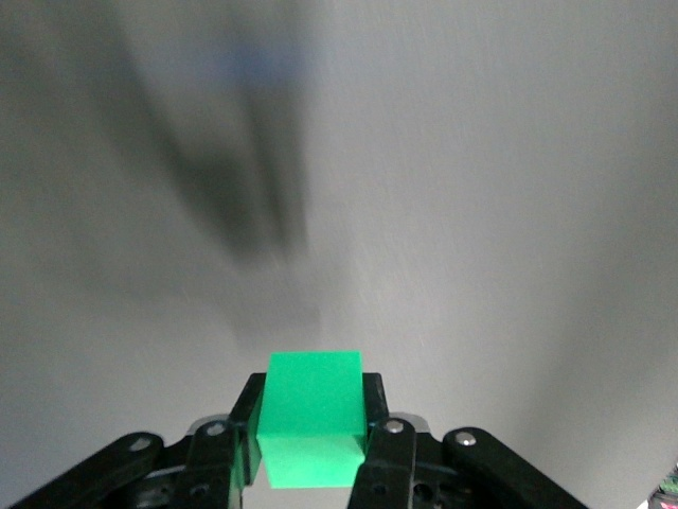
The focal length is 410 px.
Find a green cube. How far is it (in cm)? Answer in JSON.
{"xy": [313, 415], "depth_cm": 13.3}
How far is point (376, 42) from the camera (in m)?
0.145
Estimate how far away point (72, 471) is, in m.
0.100
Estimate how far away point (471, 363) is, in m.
0.265
